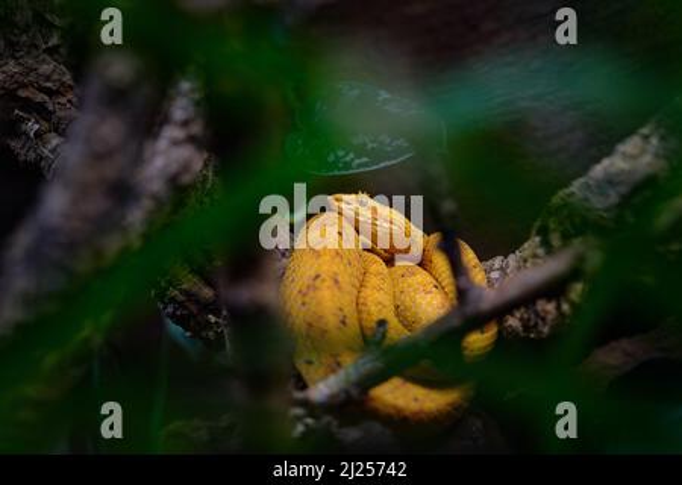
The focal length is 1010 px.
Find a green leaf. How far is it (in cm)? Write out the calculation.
Location: (358, 129)
Opposite edges: (287, 140), (438, 125)
Size in pixels = √((438 − 287)² + (140 − 125)²) = 152 px
Actual size ≈ 6.4 cm
Depth = focal length × actual size ÷ size in pixels = 1010 × 6.4 ÷ 152 = 42.5 cm
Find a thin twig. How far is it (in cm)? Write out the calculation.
Location: (443, 329)
Opposite edges: (300, 402), (582, 253)
Size in pixels = √((582 − 300)² + (402 − 253)²) = 319 px
Actual size ≈ 11.2 cm
Depth = focal length × actual size ÷ size in pixels = 1010 × 11.2 ÷ 319 = 35.5 cm
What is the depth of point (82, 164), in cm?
27.2
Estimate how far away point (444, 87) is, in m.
0.474
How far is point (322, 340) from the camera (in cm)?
41.3
